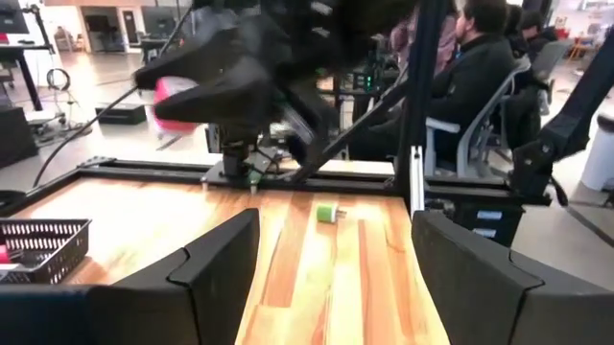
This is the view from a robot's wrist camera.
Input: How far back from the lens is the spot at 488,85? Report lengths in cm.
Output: around 151.7 centimetres
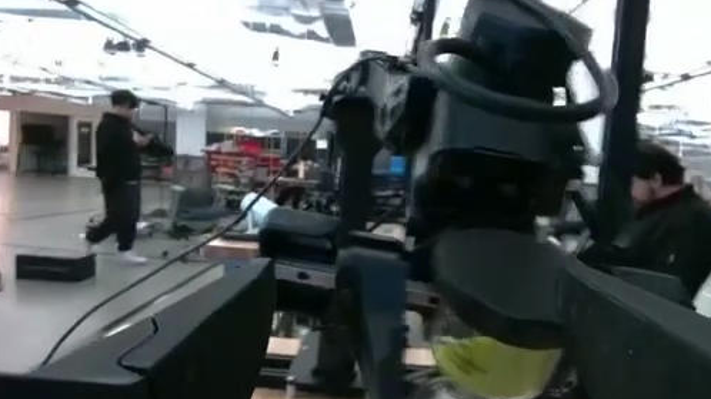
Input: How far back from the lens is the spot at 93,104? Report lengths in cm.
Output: around 484.9 centimetres
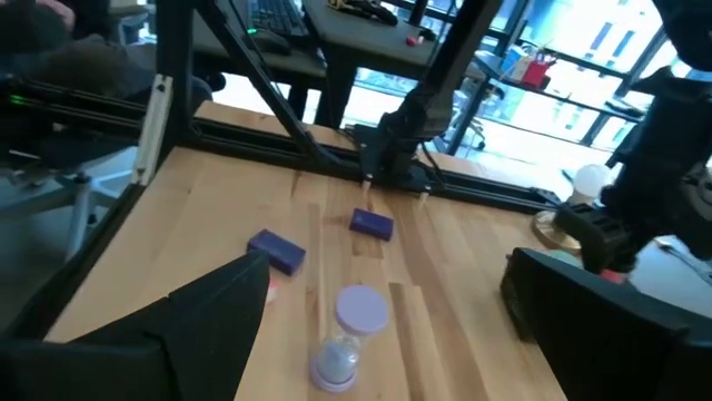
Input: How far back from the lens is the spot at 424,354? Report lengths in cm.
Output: around 38.6 centimetres
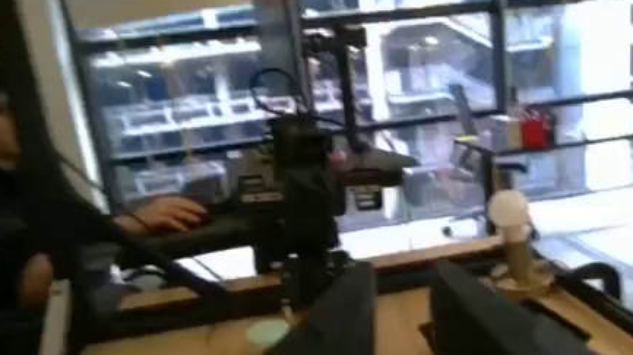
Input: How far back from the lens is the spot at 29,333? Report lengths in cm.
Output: around 76.7 centimetres
